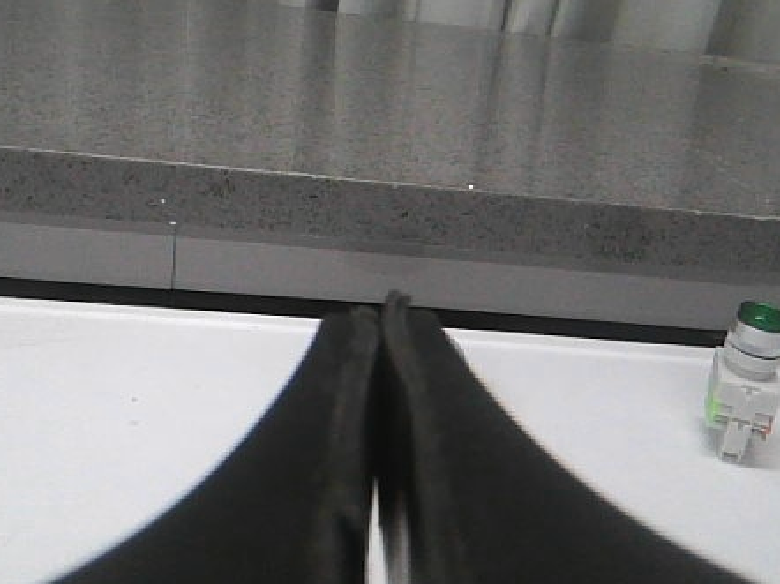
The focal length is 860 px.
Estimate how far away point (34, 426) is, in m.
0.42
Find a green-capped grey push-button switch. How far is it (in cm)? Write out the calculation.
Location: (747, 380)
Opposite edges: (735, 459), (755, 299)
Apparent size = √((755 − 735)² + (459 − 299)²) = 161 px
Physical size ≈ 8.4 cm
Depth = focal length × physical size / apparent size = 860 × 8.4 / 161 = 44.9 cm
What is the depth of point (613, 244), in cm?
53.9
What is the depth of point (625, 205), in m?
0.53
